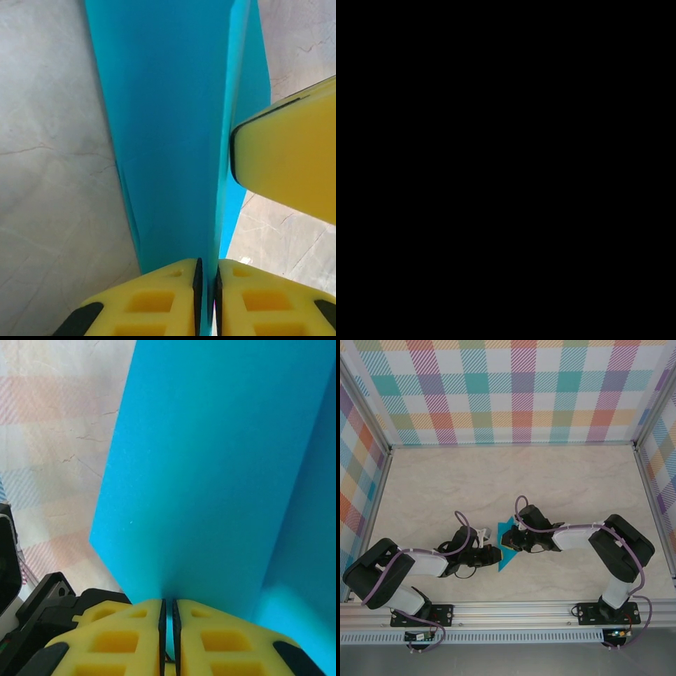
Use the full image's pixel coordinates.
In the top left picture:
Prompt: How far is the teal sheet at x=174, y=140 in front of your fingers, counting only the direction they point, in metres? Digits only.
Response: 0.019

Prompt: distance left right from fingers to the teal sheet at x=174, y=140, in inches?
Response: 0.4 left

